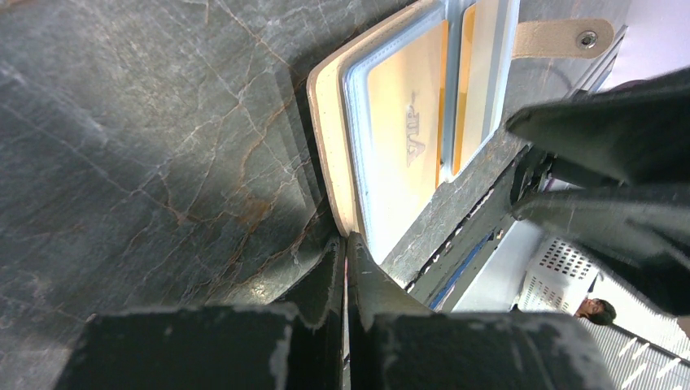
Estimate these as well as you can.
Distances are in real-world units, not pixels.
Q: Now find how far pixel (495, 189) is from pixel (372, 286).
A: 262 mm
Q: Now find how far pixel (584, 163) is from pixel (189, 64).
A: 167 mm
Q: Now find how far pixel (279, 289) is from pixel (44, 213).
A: 81 mm
